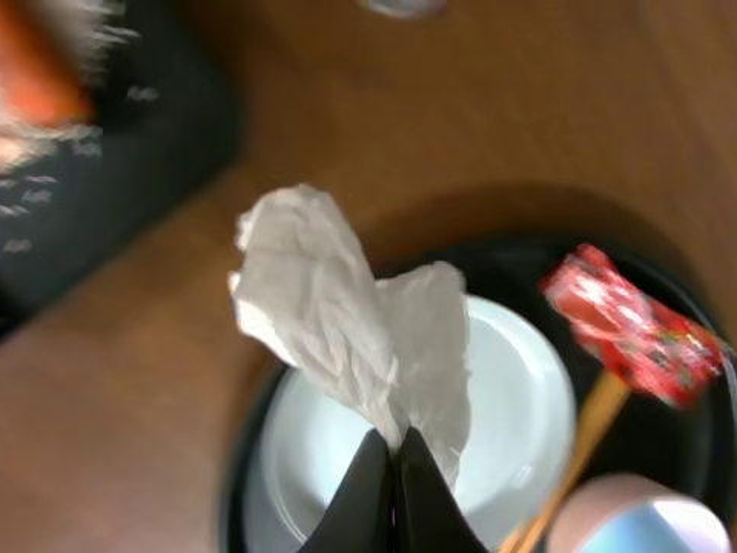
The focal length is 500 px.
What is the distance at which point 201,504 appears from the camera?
305 mm

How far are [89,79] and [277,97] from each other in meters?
0.088

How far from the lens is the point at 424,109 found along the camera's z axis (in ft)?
0.913

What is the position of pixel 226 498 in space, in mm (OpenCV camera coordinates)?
(-81, 127, 288)

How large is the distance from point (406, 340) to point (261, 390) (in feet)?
0.639

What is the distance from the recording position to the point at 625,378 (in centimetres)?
32.0

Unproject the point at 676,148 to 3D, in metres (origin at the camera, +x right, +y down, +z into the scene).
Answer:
(0.199, -0.083, 0.309)

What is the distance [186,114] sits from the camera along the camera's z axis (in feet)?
0.846

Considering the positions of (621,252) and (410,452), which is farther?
(621,252)

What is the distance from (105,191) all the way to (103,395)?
11.2cm

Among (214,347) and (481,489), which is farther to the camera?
(481,489)

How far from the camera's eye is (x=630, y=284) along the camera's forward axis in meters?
0.288

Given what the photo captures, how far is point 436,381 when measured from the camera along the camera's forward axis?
107 millimetres

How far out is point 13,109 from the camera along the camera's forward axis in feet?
0.726

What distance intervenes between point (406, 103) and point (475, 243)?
0.290 ft

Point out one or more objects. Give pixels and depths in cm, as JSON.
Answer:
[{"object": "orange carrot", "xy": [22, 69], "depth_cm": 21.5}]

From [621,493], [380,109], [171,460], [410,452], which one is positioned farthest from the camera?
[621,493]

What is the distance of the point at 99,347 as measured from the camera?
0.278 meters
